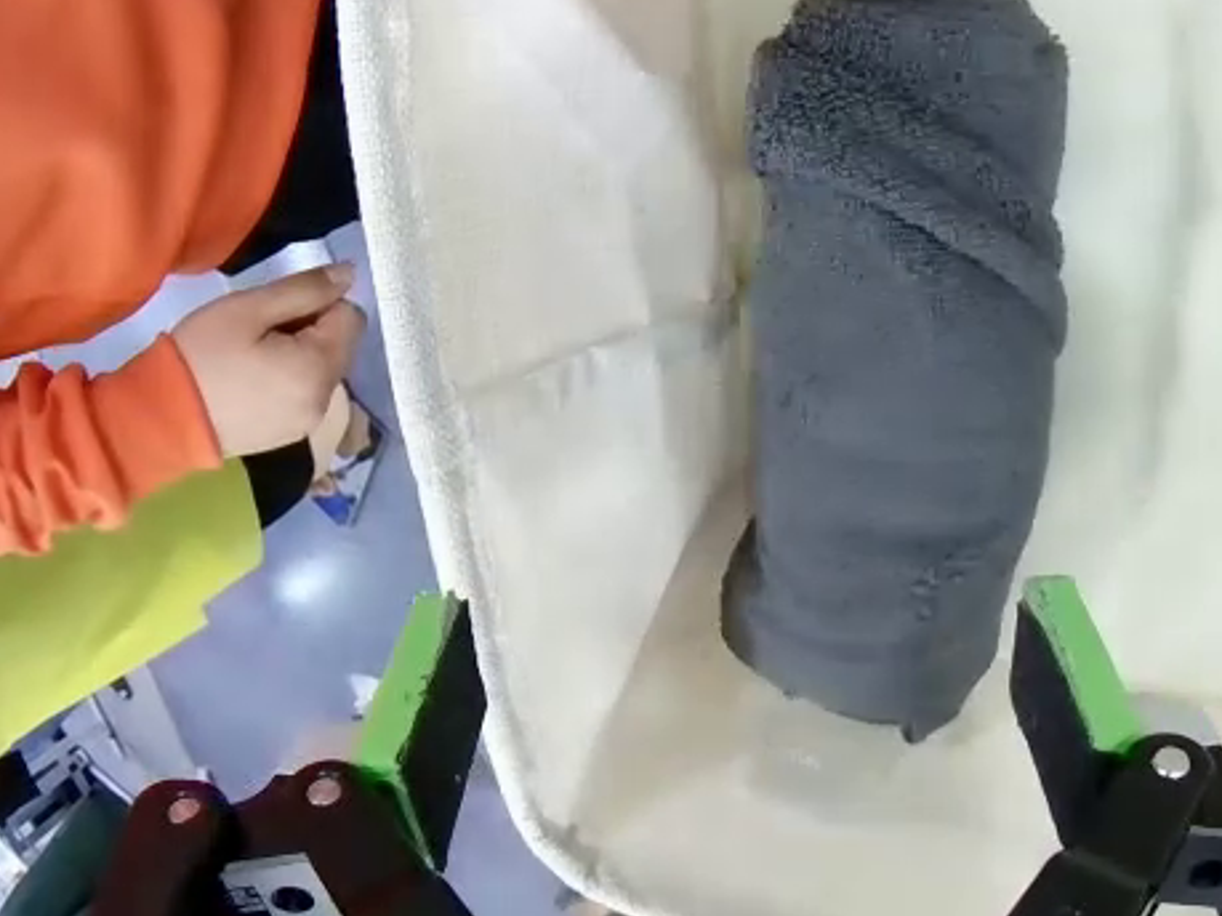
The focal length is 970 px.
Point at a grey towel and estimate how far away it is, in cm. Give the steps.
Position in the image: (909, 355)
Opposite edges: (754, 339), (1058, 355)
Size in the image = √((1058 - 754)² + (355 - 339)²) = 304 px
Actual size ≈ 7.0 cm
Depth = focal length · actual size / size in the image = 970 · 7.0 / 304 = 22.3 cm
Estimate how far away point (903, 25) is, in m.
0.190
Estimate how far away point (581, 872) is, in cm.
24.2
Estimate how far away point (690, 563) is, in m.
0.285
